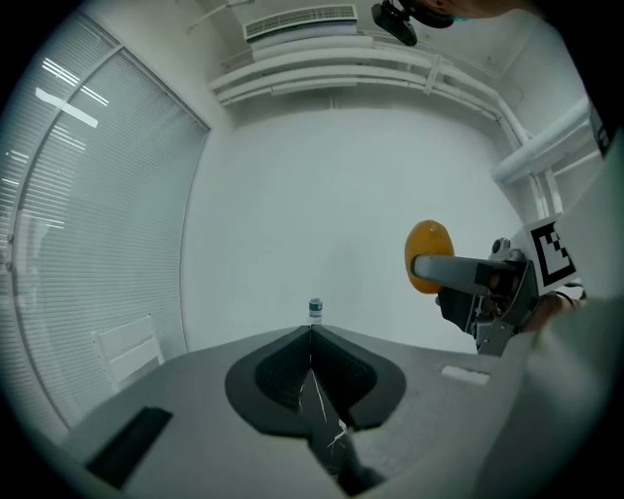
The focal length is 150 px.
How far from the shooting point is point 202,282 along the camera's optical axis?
3.617 feet

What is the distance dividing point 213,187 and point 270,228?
2.608 ft

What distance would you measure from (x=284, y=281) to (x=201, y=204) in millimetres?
982

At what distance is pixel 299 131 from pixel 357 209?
944 millimetres

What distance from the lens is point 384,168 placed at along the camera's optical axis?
994 mm

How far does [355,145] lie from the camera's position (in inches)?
41.36

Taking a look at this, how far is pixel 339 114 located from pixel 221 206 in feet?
4.654

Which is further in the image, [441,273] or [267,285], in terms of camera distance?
[267,285]

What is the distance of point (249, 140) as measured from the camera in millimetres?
1248

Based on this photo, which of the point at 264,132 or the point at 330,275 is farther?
the point at 264,132

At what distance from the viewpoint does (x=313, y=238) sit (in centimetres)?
103.2

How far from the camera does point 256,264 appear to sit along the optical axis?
1.079 meters

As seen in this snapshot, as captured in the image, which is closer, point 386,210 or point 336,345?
point 336,345

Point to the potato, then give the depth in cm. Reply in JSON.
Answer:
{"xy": [427, 239], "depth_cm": 13.7}

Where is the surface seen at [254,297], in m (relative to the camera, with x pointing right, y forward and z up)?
(-0.430, 1.052, -0.369)

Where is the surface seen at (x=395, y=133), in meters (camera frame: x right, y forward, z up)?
(0.745, 1.000, 1.038)

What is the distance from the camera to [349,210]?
1010 mm

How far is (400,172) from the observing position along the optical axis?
0.969 meters
